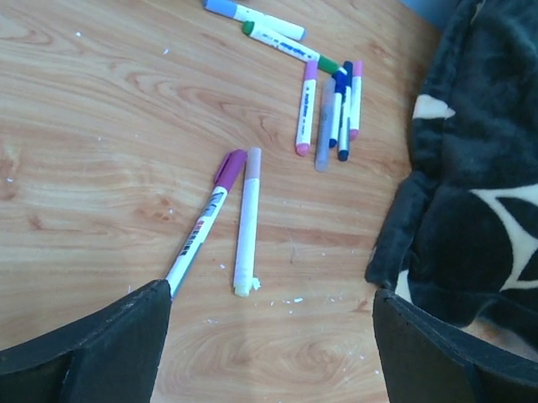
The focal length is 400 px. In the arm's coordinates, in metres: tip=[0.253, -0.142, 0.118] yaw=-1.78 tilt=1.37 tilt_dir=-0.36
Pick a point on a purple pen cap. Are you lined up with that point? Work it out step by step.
Purple pen cap: at (229, 171)
Where the gripper would land if lowered vertically: (158, 341)
Offset right in the picture ≈ 0.030 m
Offset up in the picture ≈ 0.128 m
Picture right, in the arm's axes = (cos(yaw), sin(yaw)) = (cos(-1.78), sin(-1.78)) = (-0.208, -0.978)
Picture up, in the arm's axes = (-sin(yaw), cos(yaw)) = (0.978, -0.208)
Move = offset right · picture right + offset up · picture up = 0.030 · (-0.208, -0.978) + 0.128 · (0.978, -0.208) = (0.119, -0.056) m
Goal = tip + move = (0.253, -0.142) + (0.119, -0.056) = (0.372, -0.198) m
Length of the move = √(0.119² + (-0.056)²) = 0.132 m
Lined up (within 0.02 m)? 0.132 ≥ 0.02, so no
